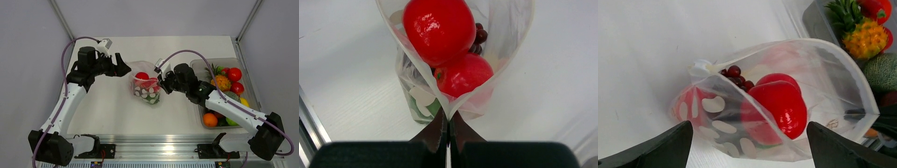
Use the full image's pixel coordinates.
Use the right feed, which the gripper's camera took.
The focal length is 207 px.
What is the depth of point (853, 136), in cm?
23.7
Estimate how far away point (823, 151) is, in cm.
11.9
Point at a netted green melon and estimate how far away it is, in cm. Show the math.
Position in the image: (890, 70)
Endpoints: (887, 53), (888, 90)
Apparent size = √((888 - 887)² + (90 - 53)²) = 37 px
Real size ≈ 9.9 cm
Depth = focal length × real size / apparent size = 207 × 9.9 / 37 = 55.4 cm
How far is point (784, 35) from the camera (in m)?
0.508
